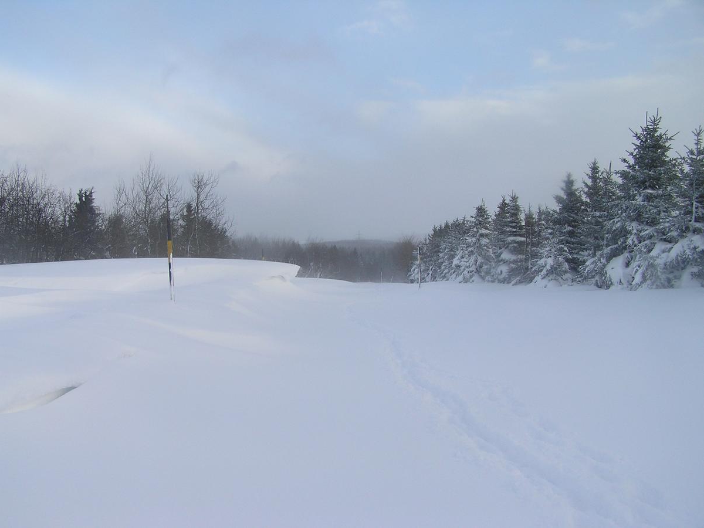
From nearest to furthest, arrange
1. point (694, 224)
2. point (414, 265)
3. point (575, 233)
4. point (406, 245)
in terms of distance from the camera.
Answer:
point (694, 224), point (575, 233), point (414, 265), point (406, 245)

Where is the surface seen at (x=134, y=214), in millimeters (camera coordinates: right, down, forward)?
(-18480, -4193, 31413)

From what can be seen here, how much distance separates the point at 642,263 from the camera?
33.8 feet

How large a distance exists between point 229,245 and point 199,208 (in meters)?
8.29

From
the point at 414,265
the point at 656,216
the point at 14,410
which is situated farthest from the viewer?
the point at 414,265

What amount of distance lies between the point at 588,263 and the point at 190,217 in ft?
96.4

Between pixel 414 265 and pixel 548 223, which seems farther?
pixel 414 265

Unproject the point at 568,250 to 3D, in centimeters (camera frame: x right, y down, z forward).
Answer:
(1255, -79, 2153)

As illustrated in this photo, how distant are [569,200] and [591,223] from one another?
8.01 feet

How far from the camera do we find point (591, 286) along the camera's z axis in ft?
51.5

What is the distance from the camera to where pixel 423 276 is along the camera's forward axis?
49701 millimetres

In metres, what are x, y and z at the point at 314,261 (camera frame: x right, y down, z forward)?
(-8.13, -0.55, 79.30)

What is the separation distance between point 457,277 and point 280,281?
20907 millimetres

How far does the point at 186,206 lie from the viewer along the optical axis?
32.5m

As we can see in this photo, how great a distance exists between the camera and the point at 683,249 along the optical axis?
856 cm

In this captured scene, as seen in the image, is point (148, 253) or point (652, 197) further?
point (148, 253)

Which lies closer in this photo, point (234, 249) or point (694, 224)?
point (694, 224)

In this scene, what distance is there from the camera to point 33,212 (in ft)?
89.8

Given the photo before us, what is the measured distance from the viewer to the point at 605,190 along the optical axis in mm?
20129

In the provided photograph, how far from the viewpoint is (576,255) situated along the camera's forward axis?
20.2 m

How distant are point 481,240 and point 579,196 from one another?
28.9 ft

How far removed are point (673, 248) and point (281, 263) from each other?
16.3 m

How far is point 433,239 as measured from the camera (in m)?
51.5
